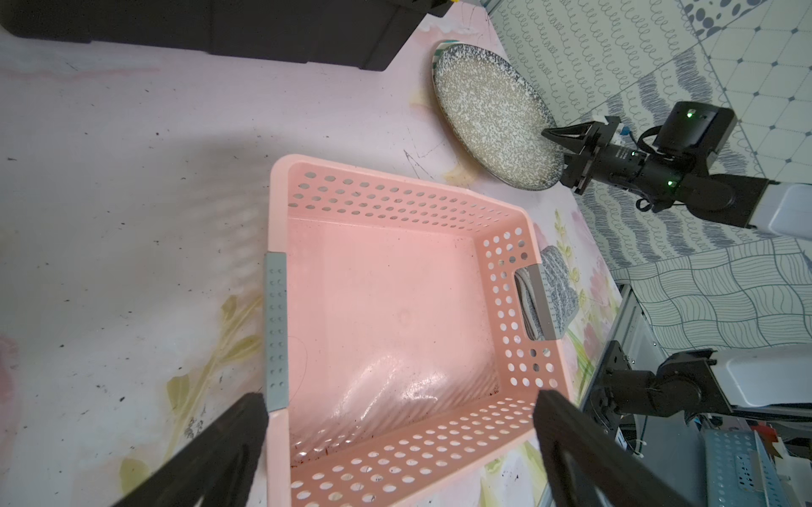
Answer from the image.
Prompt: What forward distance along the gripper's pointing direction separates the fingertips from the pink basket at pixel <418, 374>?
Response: 141 mm.

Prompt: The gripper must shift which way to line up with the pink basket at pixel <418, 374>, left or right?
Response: Right.

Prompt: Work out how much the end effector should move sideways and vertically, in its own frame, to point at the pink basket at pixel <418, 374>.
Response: Right: 18 mm, down: 149 mm.

